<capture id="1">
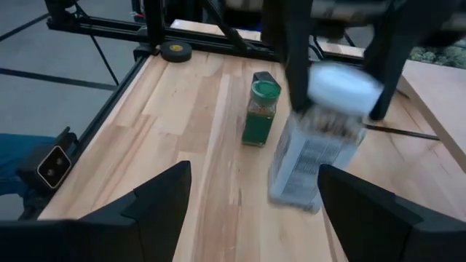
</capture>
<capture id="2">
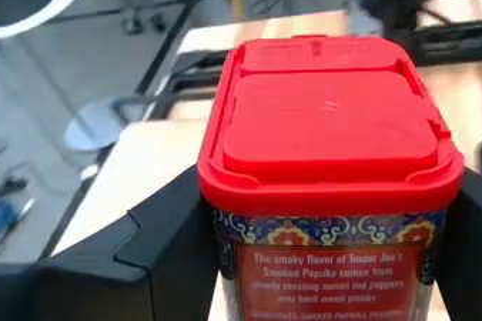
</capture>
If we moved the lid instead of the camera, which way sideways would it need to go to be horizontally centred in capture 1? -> Left
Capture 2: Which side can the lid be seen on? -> Right
